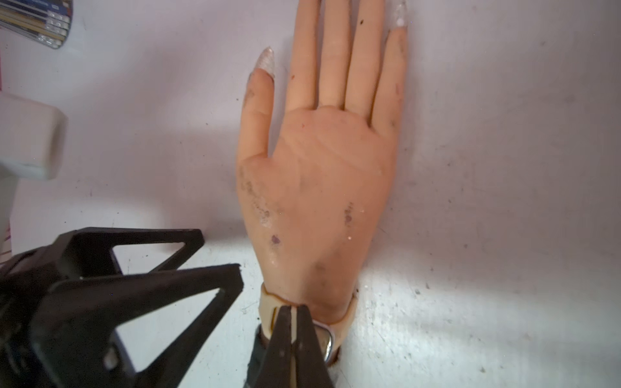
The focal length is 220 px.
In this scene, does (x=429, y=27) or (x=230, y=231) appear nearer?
(x=429, y=27)

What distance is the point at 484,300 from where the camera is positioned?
4.56 inches

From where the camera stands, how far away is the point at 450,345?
12.3 cm

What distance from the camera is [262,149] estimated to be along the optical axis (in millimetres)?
130

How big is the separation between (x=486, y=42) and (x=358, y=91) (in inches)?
2.71

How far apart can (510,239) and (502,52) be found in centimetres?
8.9

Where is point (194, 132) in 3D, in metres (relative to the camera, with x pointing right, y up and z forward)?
(-0.096, 0.051, 0.195)

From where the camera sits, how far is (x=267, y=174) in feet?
0.403

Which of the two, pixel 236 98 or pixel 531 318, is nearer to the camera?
pixel 531 318

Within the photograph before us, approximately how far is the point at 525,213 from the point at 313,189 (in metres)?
0.107

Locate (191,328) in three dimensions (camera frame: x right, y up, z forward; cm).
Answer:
(-5.8, -6.6, 11.4)

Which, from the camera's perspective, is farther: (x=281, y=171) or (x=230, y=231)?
(x=230, y=231)

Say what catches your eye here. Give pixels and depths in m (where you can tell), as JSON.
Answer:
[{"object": "watch", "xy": [269, 310], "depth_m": 0.118}, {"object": "metal buckle", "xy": [324, 340]}]

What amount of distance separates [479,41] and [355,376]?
0.199m

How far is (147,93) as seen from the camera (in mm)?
221

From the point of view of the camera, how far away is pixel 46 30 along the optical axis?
273mm

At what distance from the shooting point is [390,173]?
113 mm

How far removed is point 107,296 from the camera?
86 millimetres
